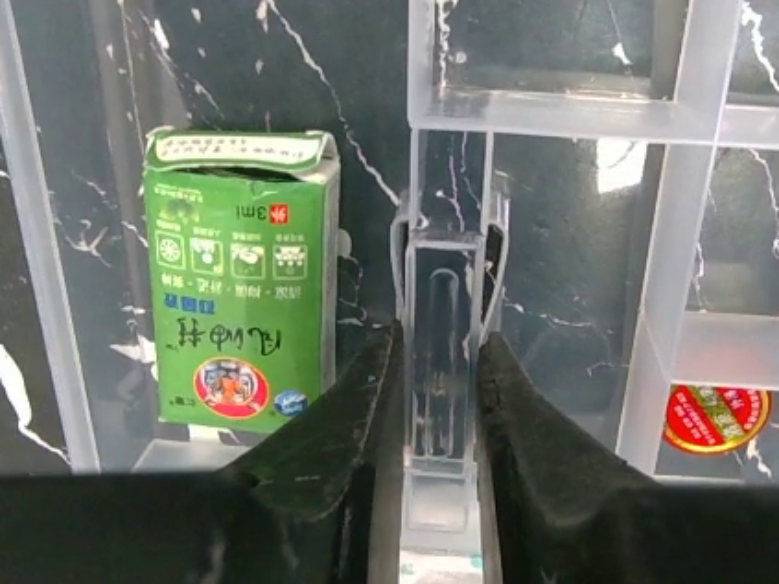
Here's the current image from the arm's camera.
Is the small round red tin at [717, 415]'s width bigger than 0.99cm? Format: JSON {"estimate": true}
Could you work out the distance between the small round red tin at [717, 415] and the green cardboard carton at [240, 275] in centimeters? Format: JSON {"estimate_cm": 10.5}
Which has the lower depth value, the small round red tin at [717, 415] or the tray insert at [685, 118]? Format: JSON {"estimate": "tray insert"}
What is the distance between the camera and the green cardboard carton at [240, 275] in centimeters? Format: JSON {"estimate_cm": 12.1}
